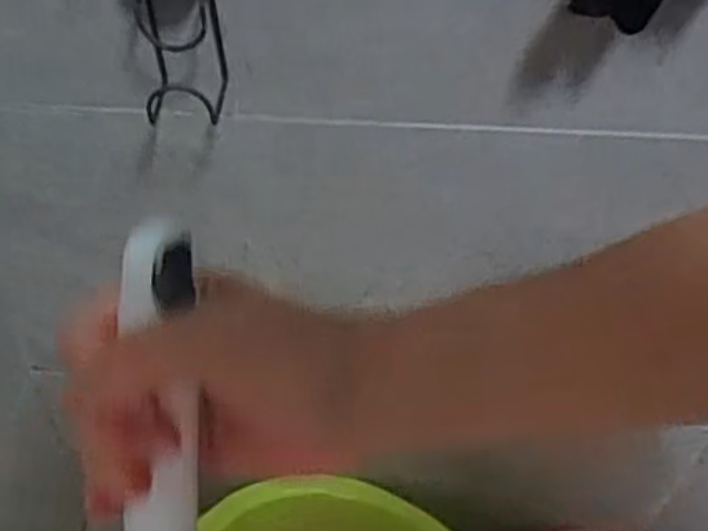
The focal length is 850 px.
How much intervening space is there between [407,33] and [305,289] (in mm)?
295

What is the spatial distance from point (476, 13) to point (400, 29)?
5.4cm

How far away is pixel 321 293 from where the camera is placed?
84.7cm

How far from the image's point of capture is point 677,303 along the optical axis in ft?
1.003

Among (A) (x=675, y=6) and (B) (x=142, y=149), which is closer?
(A) (x=675, y=6)

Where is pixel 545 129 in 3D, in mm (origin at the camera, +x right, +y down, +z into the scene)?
(151, -108, 705)

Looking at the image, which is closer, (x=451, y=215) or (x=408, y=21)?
(x=408, y=21)

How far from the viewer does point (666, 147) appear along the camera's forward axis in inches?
28.29

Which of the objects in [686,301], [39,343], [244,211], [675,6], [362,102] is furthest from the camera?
[39,343]

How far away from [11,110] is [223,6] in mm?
218

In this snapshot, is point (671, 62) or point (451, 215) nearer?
point (671, 62)

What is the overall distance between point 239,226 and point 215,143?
9.0cm

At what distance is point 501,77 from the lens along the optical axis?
2.213 feet

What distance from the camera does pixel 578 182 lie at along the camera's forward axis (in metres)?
0.756

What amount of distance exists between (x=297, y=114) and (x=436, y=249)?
20.7cm

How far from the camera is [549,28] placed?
0.637 meters

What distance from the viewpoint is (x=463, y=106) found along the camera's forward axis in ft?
2.267

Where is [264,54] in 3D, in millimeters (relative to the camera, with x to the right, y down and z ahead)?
(-68, -160, 646)

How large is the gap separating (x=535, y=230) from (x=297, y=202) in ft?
0.727

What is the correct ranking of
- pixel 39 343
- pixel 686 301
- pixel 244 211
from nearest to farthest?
pixel 686 301, pixel 244 211, pixel 39 343

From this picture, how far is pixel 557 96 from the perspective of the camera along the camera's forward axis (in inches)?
26.83

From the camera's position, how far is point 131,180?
0.752 meters

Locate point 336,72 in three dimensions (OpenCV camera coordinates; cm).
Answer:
(-1.5, -14.8, 66.1)
